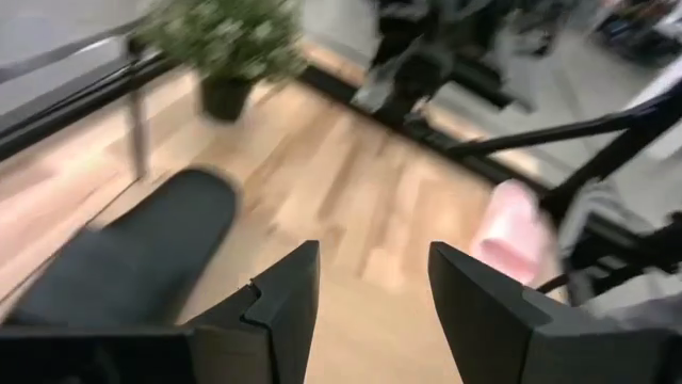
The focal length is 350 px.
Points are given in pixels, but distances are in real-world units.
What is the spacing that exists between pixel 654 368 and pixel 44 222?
19.54 inches

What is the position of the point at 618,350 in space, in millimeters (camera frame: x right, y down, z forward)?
(34, 19, 42)

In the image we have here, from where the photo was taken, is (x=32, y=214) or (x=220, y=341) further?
(x=32, y=214)

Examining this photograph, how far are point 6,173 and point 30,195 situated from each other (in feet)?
0.14

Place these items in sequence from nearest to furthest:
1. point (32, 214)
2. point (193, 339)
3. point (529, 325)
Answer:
point (193, 339), point (529, 325), point (32, 214)

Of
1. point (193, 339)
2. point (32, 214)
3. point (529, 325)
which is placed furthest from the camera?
point (32, 214)

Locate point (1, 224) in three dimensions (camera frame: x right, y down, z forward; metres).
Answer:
(-0.358, 0.031, 0.358)

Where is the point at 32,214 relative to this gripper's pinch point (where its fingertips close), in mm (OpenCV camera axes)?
(-353, 3, 266)

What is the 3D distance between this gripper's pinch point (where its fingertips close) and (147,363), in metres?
0.08

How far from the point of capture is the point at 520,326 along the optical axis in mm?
60

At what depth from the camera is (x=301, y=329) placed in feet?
0.27

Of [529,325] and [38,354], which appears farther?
[529,325]

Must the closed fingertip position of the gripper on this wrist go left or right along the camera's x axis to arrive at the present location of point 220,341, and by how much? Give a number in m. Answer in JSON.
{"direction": "left", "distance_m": 0.025}

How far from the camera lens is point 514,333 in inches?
2.45

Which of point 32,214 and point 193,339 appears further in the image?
point 32,214

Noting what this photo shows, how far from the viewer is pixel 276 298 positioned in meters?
0.07

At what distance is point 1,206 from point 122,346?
1.587ft

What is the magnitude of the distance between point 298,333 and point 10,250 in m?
0.42

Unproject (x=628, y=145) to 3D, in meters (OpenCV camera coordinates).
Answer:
(0.482, -0.084, 0.578)

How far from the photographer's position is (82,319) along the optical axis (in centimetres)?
25.3

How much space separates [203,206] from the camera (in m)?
0.37

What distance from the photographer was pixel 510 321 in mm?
63

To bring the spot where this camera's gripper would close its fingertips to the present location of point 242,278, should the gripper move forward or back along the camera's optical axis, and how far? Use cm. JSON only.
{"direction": "forward", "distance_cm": 30.0}

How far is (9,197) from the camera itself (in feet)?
1.24

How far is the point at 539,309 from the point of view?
63 mm

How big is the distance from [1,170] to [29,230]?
9.9 centimetres

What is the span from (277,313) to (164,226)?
32.4 cm
